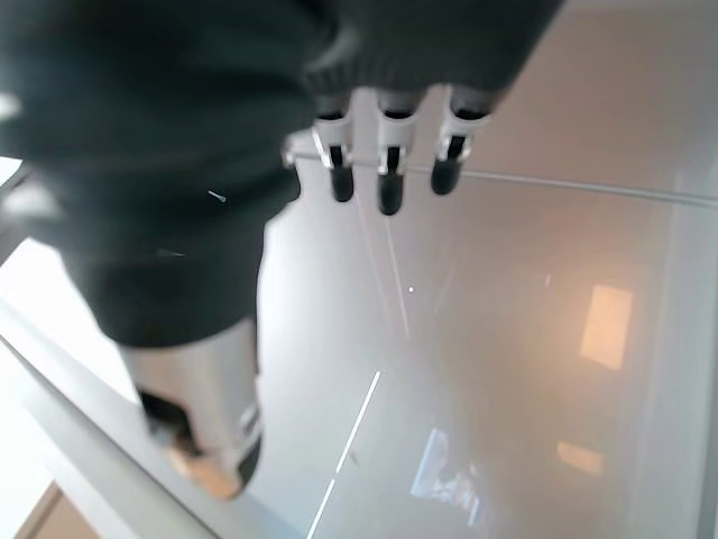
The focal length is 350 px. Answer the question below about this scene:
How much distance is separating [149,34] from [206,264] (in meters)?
0.03

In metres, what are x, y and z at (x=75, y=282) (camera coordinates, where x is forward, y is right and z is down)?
(0.062, -0.047, -0.001)

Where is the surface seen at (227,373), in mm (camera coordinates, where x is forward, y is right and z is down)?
(76, -25, 19)

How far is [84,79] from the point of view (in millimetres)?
44

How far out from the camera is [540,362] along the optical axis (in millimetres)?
281

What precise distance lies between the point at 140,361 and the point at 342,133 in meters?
0.12

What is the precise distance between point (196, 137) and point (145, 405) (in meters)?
0.06

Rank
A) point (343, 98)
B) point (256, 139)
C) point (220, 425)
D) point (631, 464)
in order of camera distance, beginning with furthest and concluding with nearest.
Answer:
point (631, 464), point (343, 98), point (220, 425), point (256, 139)

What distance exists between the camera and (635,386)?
0.25 metres

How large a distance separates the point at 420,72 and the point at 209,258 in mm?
59

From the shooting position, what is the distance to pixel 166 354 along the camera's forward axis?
7.0 cm

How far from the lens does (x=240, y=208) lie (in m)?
0.06

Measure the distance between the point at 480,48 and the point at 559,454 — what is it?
267 millimetres

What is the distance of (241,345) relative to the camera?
7.7cm

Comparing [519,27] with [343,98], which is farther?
[343,98]

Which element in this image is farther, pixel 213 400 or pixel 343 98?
pixel 343 98

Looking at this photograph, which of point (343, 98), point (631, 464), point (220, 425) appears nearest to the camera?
point (220, 425)

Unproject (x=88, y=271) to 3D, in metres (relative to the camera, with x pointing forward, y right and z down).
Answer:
(0.060, -0.043, -0.003)

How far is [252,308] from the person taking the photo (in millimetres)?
77

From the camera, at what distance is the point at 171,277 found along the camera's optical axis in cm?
6.3

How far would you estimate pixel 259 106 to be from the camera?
0.179ft
